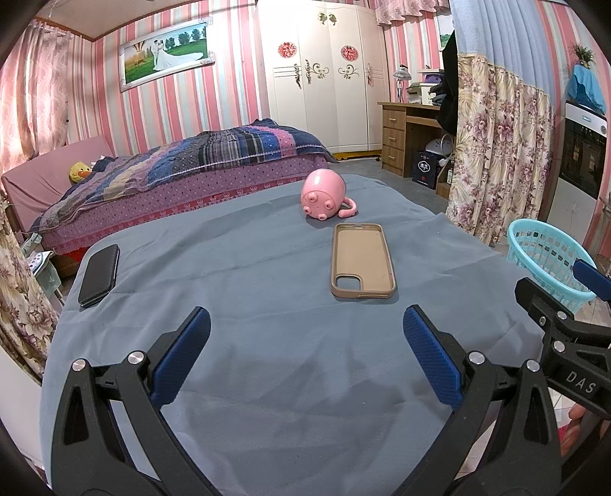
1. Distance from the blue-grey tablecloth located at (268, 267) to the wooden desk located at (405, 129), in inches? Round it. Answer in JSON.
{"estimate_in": 83}
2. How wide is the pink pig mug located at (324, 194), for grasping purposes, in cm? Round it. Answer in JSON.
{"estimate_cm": 8}
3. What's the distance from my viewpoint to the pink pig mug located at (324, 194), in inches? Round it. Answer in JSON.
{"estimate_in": 15}
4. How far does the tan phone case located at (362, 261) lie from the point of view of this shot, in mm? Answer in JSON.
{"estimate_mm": 302}
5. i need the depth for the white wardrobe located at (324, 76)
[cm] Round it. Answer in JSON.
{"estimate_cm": 219}
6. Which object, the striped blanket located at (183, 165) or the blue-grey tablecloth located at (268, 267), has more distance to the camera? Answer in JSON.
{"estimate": "striped blanket"}
